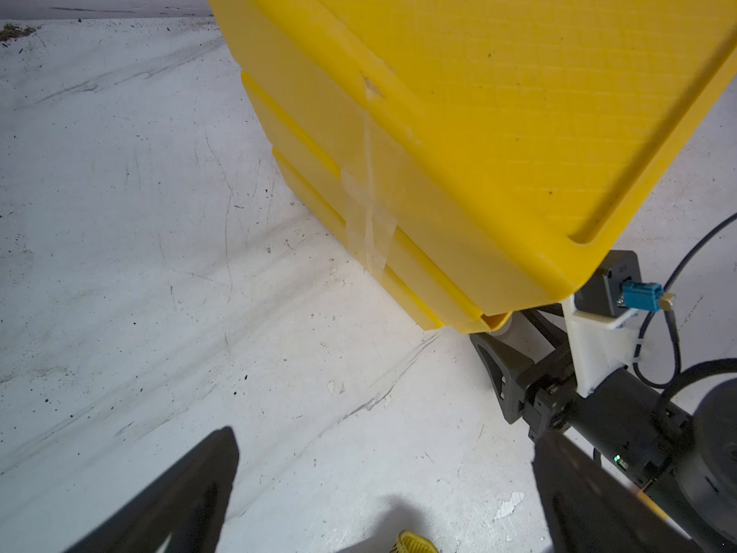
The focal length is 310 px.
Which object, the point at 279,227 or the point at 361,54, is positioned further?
the point at 279,227

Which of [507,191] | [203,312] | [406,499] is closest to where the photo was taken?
[507,191]

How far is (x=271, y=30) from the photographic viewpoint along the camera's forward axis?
0.414 feet

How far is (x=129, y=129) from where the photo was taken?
0.352 metres

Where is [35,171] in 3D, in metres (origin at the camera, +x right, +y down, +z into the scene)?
(-0.337, -0.101, 0.339)

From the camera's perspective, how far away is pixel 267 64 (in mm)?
152

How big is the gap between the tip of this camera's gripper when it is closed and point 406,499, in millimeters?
236

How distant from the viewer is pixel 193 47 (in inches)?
14.77

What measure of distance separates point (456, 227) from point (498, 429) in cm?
25.2

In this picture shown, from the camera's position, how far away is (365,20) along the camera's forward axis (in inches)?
4.63

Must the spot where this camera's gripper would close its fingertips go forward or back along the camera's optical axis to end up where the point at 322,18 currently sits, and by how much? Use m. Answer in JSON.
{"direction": "forward", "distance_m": 0.018}

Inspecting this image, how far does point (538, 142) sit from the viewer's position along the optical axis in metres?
0.110

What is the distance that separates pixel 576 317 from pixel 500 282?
0.105 metres

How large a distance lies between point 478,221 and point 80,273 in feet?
1.240

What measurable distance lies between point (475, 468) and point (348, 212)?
0.822 feet

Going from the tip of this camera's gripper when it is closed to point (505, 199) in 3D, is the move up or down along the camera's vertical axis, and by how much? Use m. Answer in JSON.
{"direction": "up", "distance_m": 0.074}

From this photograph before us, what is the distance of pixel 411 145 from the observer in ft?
0.362

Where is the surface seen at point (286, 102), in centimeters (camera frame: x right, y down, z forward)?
(-4.3, -8.7, 16.8)

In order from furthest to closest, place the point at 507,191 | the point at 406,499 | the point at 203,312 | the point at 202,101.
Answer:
the point at 202,101
the point at 203,312
the point at 406,499
the point at 507,191

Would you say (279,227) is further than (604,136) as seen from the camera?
Yes

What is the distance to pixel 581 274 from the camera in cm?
9.7

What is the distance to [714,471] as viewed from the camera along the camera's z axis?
127mm

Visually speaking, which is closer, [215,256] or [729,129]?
[215,256]

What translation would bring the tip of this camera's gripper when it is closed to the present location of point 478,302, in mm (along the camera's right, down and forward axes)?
(51, -36, 64)

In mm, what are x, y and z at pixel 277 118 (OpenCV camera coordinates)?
(-55, -91, 195)

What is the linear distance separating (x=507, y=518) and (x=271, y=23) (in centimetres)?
37.9

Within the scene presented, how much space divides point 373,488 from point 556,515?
234mm
